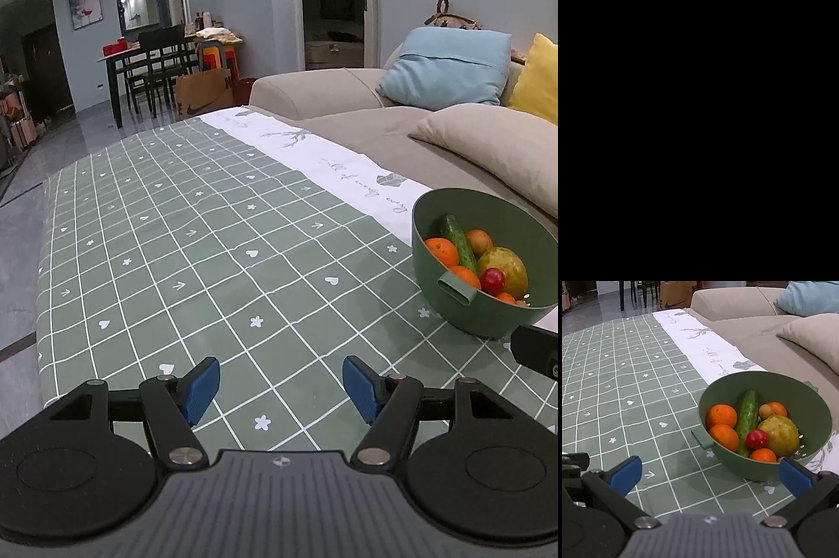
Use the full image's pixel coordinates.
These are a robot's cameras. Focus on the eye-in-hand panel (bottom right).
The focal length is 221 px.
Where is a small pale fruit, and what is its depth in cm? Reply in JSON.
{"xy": [765, 411], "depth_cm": 34.3}
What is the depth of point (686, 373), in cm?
52.8
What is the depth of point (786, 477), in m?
0.11
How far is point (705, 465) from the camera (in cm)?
32.1
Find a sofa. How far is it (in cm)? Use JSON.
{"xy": [744, 302], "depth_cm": 97.6}
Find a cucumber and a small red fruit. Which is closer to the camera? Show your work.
Cucumber: pixel (748, 413), depth ≈ 33.4 cm
Small red fruit: pixel (756, 439), depth ≈ 28.8 cm
Compare the depths: 28.8 < 33.4
Closer: small red fruit
